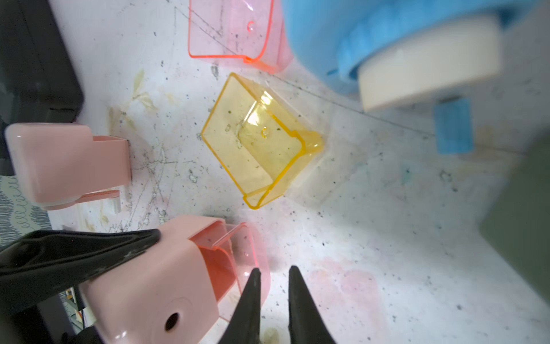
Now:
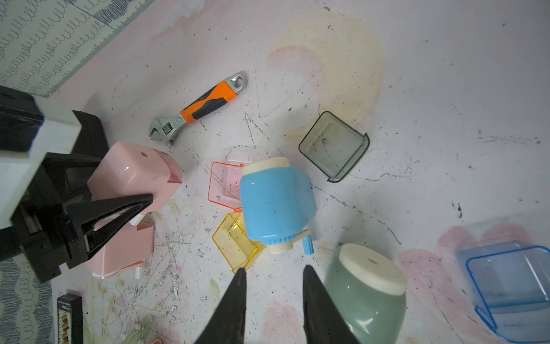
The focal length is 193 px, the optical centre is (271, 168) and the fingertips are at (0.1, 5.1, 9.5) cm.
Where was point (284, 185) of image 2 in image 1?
out of view
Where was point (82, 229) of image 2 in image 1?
out of view
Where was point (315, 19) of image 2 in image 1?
out of view
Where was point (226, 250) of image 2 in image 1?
[235, 169]
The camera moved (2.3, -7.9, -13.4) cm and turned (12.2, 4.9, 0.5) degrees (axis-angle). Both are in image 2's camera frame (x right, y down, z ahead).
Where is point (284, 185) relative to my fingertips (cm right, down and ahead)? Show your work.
In image 1: out of view, so can't triangulate
Estimated depth ≈ 16.9 cm
Right of the camera = (x - centre x) * depth / focal length = (284 - 271) * 16.9 / 193 = 1.1 cm
Down from the camera = (y - centre y) * depth / focal length = (185 - 168) * 16.9 / 193 = 1.5 cm
From the fingertips = (right, down, depth) - fingertips = (1.1, 1.5, 16.9) - (0.1, 5.1, 9.5) = (1.0, -3.6, 7.4) cm
Between the fingers? no
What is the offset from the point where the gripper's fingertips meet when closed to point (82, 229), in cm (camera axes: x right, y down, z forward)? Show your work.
In image 1: out of view, so can't triangulate
Estimated depth ≈ 17.5 cm
Right of the camera ≈ -17.3 cm
Down from the camera ≈ 5.2 cm
From the fingertips = (right, down, depth) - fingertips = (-17.3, 5.2, 17.5) - (0.1, 5.1, 9.5) = (-17.4, 0.1, 8.0) cm
Between the fingers? no
